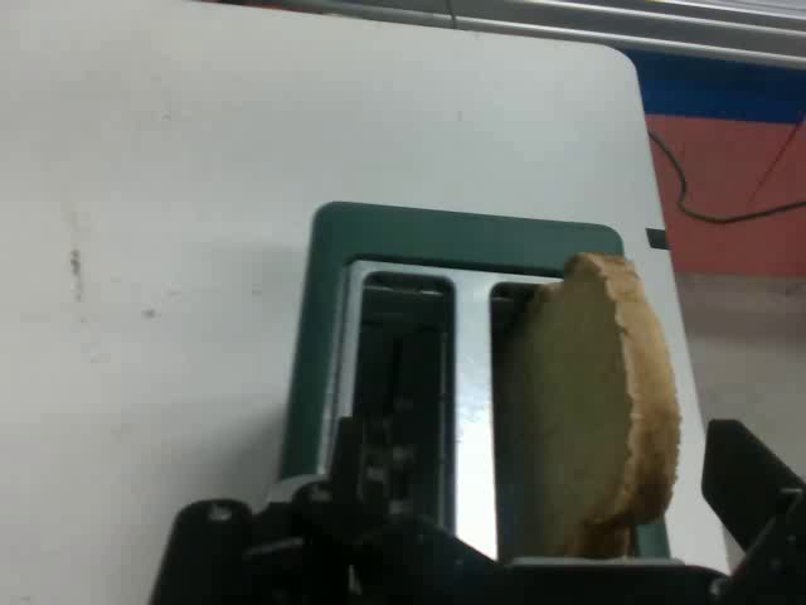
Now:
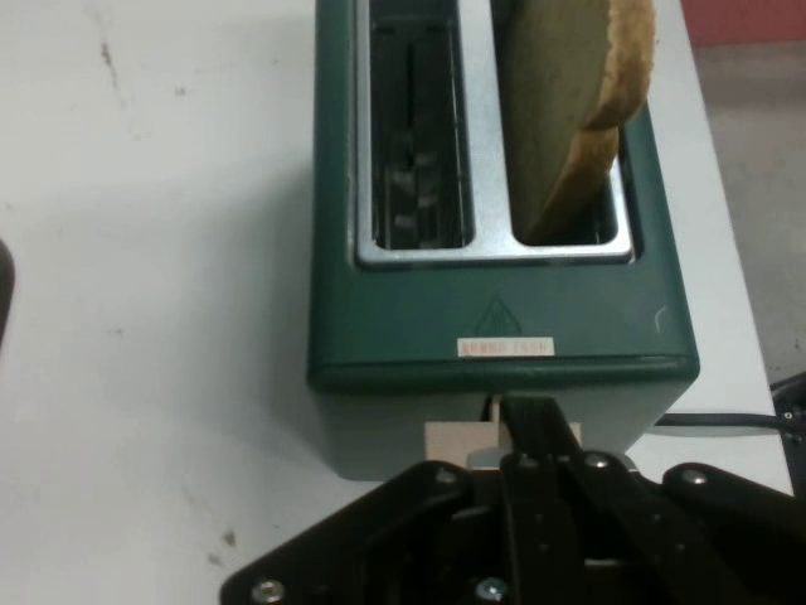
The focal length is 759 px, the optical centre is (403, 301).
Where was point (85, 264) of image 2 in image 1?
out of view
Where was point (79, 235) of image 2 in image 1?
[1, 469]
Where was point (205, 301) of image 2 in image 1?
[128, 571]
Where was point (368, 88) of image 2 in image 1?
[346, 415]
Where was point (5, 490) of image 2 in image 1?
out of view
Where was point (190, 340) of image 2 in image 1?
out of view
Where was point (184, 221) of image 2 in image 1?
[123, 465]
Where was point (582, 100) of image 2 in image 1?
[590, 490]
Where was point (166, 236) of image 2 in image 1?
[99, 482]
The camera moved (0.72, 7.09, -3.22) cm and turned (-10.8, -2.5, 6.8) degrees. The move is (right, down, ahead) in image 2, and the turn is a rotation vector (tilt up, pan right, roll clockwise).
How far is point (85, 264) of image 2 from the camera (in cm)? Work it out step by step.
Match in image 1: out of view, so can't triangulate
Depth by eye ≈ 43.2 cm
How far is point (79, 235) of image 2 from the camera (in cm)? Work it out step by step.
Match in image 1: (1, 469)
Lens distortion: small
Without the rotation = (1, 469) rotated by (10.8, 2.5, -6.8) degrees = (66, 364)
Parallax in y = 364 − 235 = 129 px
Pixels from centre = 364 − 301 = 63 px
Depth = (focal length × move down − pixels from centre × move ahead) ÷ parallax = (759 × 7.09 − 63 × (-3.22)) ÷ 129 = (5381.31 − (-202.86)) ÷ 129 = 5584.17 ÷ 129 = 43.3 cm
